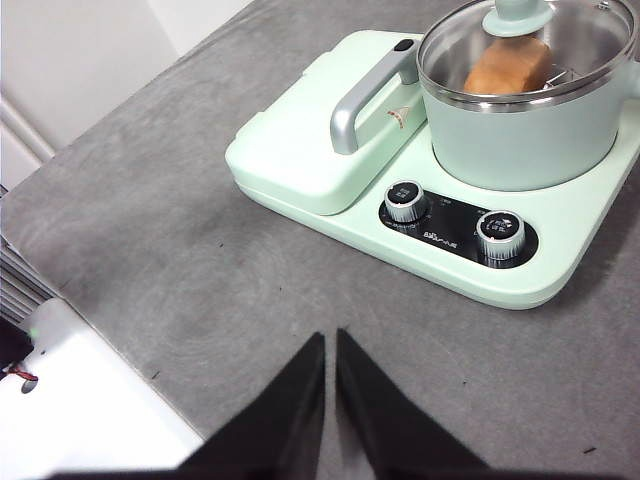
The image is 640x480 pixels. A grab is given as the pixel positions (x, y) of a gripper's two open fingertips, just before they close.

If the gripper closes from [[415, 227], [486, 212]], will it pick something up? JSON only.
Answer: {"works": false, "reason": "misses"}

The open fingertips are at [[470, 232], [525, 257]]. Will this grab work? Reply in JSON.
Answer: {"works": true}

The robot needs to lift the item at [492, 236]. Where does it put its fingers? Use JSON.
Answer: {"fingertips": [[462, 240], [540, 238]]}

